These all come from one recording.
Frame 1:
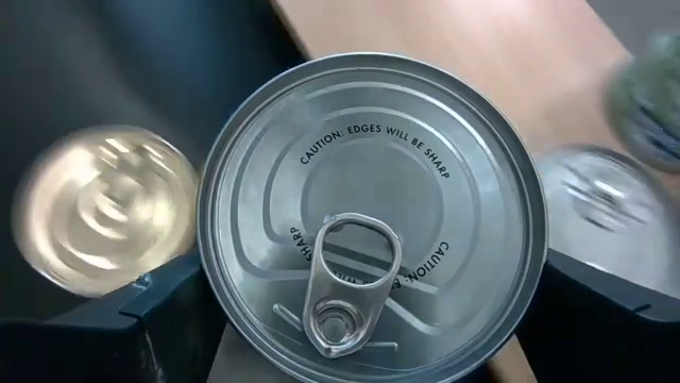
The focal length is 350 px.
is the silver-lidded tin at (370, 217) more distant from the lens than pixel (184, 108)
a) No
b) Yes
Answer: a
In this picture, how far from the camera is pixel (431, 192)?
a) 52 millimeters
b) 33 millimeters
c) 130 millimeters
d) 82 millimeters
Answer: d
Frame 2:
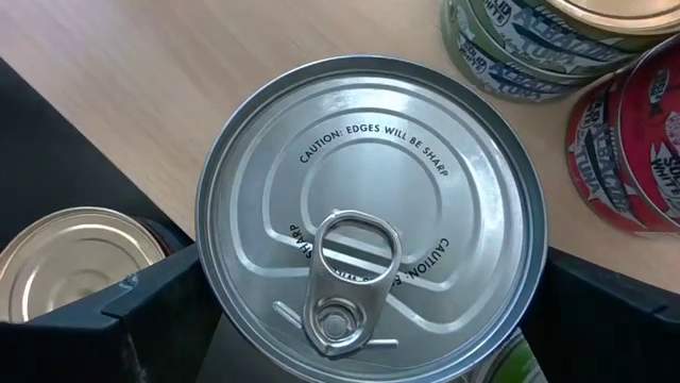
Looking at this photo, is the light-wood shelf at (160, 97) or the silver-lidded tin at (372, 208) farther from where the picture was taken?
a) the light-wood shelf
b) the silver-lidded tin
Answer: a
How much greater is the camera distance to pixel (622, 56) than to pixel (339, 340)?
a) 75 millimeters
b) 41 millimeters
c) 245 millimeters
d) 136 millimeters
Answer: b
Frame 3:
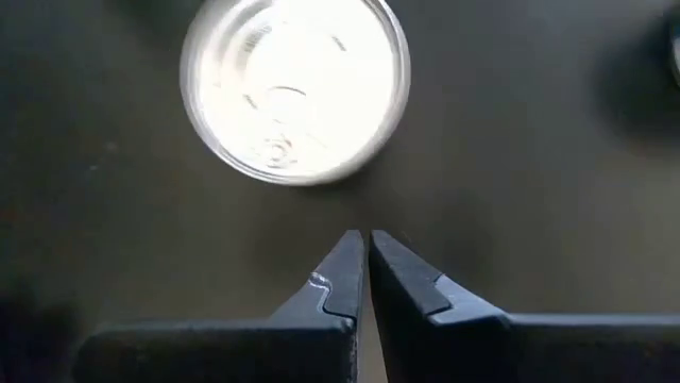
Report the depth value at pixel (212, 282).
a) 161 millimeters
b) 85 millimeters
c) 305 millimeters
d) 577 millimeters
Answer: a
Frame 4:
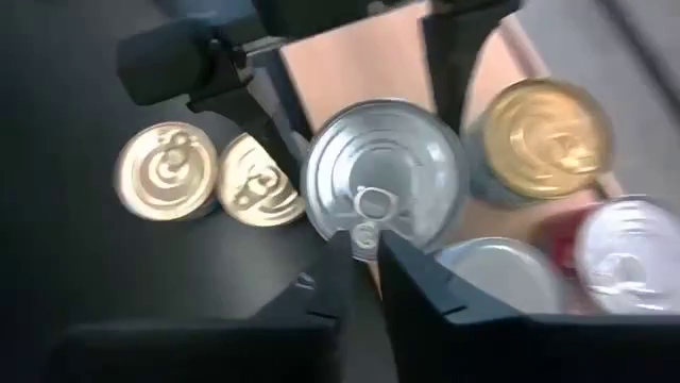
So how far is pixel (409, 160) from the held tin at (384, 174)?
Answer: 15 millimeters
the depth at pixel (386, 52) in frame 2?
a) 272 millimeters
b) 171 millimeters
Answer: b
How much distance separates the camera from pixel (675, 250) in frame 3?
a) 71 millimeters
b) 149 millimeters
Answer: b
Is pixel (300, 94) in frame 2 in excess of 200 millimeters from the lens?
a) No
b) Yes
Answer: a
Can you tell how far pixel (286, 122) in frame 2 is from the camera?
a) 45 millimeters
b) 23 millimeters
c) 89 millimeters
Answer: c
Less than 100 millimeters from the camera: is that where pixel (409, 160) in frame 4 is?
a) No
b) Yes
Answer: a
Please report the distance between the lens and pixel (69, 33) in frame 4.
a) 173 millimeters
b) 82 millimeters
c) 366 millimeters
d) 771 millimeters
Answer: c
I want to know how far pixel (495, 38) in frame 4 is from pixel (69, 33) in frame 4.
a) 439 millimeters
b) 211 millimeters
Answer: a
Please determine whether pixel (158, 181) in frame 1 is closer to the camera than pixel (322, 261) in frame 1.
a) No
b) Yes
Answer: a
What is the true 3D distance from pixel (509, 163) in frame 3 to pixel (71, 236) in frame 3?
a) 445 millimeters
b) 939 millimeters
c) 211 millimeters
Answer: c
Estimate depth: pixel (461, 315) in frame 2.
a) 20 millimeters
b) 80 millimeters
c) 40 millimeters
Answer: b
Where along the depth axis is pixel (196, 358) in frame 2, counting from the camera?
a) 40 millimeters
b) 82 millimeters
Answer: b
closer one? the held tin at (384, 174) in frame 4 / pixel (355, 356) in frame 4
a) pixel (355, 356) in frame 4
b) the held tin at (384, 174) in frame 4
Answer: b
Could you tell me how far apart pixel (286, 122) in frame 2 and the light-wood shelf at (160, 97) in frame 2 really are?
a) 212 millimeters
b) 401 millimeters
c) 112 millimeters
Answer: c
